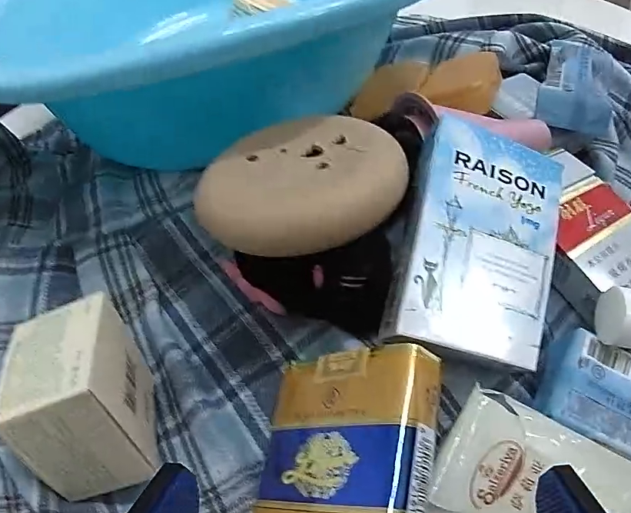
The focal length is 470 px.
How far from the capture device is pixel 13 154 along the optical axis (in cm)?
29.6

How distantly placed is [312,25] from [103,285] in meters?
0.150

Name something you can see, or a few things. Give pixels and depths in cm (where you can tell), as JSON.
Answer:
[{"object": "cream box", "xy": [76, 396], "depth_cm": 12.3}, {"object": "blue basin", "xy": [183, 28]}, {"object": "RAISON box", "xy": [479, 250], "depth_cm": 15.9}, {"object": "tan round disc", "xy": [303, 184], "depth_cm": 16.7}, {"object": "white soap packet", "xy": [529, 496]}]

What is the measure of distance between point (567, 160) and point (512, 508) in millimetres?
172

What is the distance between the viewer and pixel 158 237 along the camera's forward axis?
0.773 feet

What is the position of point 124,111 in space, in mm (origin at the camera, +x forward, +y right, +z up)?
(206, -91, 72)

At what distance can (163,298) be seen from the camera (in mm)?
214

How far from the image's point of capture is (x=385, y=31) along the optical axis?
0.797 feet

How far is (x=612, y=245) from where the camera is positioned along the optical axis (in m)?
0.178

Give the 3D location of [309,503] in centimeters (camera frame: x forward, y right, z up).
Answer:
(12.3, -0.3, -7.0)

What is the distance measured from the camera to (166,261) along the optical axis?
0.745 ft

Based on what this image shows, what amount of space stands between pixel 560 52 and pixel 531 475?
23.8 centimetres

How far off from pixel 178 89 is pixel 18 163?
0.193 m

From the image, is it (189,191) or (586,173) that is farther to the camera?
(189,191)

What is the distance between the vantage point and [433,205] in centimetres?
16.1

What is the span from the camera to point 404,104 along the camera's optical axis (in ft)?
0.716

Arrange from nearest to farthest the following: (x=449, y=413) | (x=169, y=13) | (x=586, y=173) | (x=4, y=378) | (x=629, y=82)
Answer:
(x=4, y=378)
(x=449, y=413)
(x=586, y=173)
(x=629, y=82)
(x=169, y=13)

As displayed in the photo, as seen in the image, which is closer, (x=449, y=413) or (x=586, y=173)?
(x=449, y=413)
